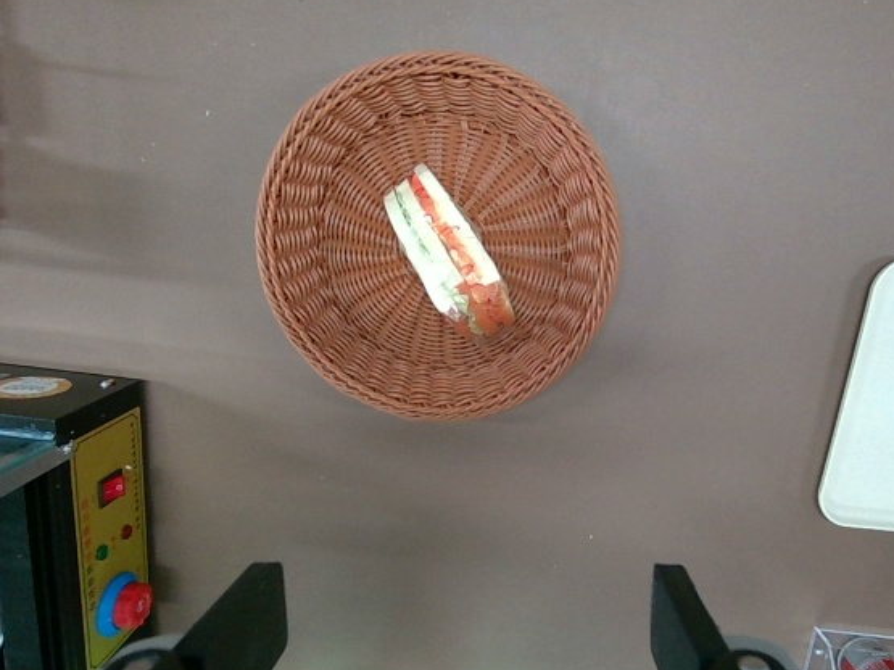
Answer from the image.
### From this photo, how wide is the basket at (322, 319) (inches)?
The basket at (322, 319): about 11.5 inches.

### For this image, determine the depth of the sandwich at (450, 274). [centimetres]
It's roughly 45.1 centimetres from the lens.

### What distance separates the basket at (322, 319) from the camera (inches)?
About 21.5 inches.

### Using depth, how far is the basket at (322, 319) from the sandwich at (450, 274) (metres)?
About 0.156 metres, straight-line.

